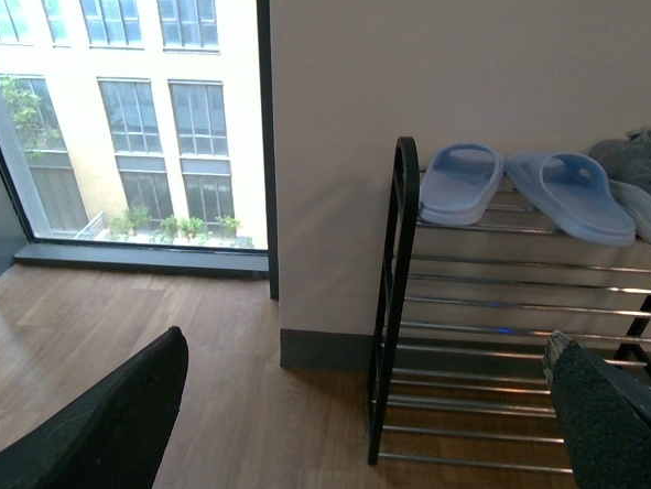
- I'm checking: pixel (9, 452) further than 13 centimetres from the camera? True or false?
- False.
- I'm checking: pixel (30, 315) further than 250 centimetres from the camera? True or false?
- False.
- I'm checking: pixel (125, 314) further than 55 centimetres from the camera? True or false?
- True.
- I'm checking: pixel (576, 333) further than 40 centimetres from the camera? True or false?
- True.
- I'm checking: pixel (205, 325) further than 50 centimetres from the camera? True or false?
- True.
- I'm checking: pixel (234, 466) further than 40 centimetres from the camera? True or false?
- True.
